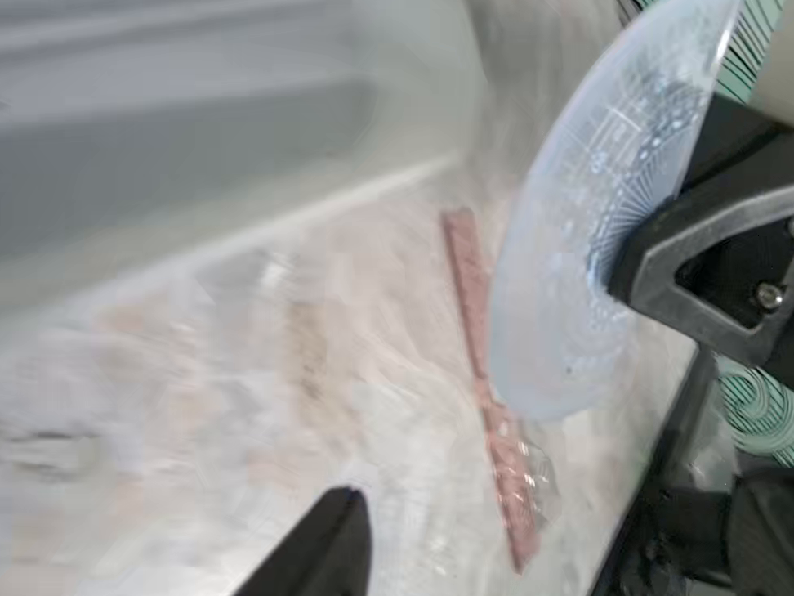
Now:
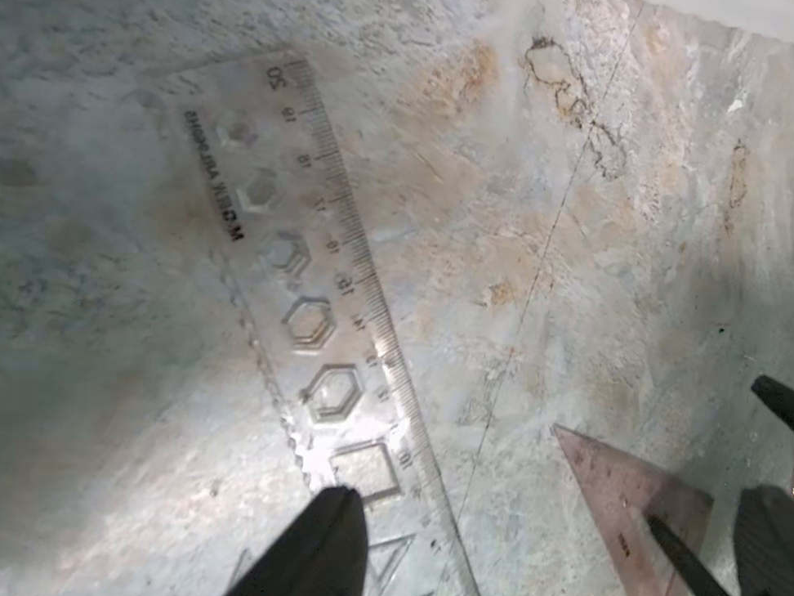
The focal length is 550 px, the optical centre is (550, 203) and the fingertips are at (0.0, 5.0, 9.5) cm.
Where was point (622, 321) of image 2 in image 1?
out of view
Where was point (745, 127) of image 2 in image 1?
[297, 285]
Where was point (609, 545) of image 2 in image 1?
out of view
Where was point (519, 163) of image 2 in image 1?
out of view
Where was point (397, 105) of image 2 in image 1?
out of view
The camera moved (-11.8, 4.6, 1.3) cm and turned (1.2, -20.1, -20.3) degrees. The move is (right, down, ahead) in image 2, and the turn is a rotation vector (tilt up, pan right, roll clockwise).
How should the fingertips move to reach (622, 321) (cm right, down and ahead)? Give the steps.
Same point in image 1: out of view, so can't triangulate
Estimated depth ≈ 20.7 cm
Right of the camera ≈ 2.7 cm
Down from the camera ≈ 4.2 cm
From the fingertips = (right, down, depth) − fingertips = (2.7, 4.2, 20.7) − (0.0, 5.0, 9.5) = (2.7, -0.8, 11.2) cm
Would the fingertips close on that exact spot? no
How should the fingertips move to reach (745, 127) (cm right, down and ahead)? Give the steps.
Same point in image 1: (297, 285)
Lens distortion: small
Without the rotation = (297, 285) rotated by (-1.2, 20.1, 20.3) degrees = (489, 236)
Shift in x = 489 − 745 = -256 px
Pixels from centre = 489 − 550 = -61 px
Depth = (focal length × move right − pixels from centre × move ahead) ÷ shift = (550 × (-11.8) − (-61) × 1.3) ÷ (-256) = (-6490 − (-79.3)) ÷ (-256) = -6410.7 ÷ (-256) = 25.0 cm
Right of the camera ≈ 8.9 cm
Down from the camera ≈ -3.2 cm
From the fingertips = (right, down, depth) − fingertips = (8.9, -3.2, 25.0) − (0.0, 5.0, 9.5) = (8.9, -8.2, 15.5) cm
Would the fingertips close on that exact spot? no
